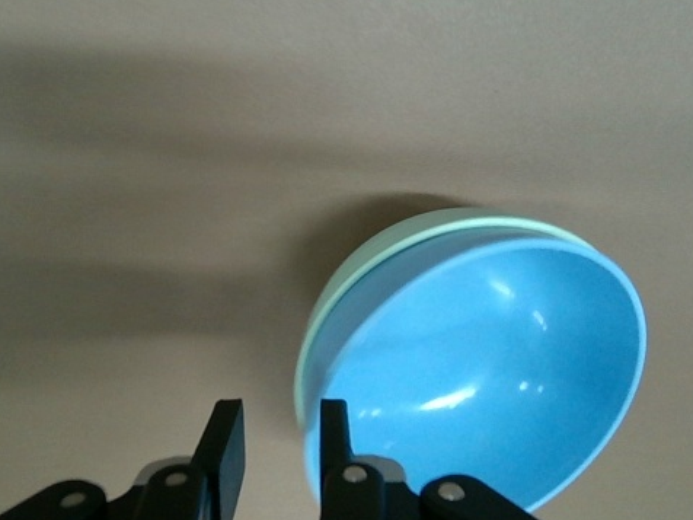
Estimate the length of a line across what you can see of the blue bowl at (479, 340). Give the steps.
Physical size ≈ 13.1 cm
Edges: (305, 344), (641, 371)
Apparent size = √((641 − 305)² + (371 − 344)²) = 337 px
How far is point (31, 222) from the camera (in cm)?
22.7
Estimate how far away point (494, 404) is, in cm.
24.8
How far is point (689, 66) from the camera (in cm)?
24.3
